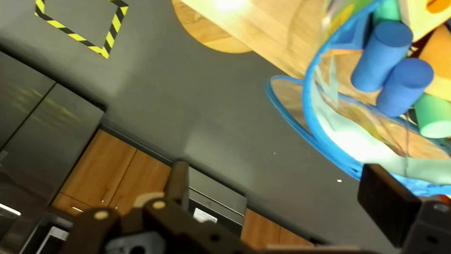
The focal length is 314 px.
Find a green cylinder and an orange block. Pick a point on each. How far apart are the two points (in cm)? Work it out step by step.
Green cylinder: at (435, 116), depth ≈ 35.4 cm
Orange block: at (450, 71), depth ≈ 33.4 cm
Offset in the image plane ≈ 4.5 cm
Depth offset = 35.4 - 33.4 = 2.0 cm
Distance = sqrt(offset in the image plane^2 + depth offset^2) = sqrt(4.5^2 + 2.0^2) = 4.9 cm
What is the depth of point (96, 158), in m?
2.448
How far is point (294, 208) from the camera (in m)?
2.921
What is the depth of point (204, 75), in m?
1.966
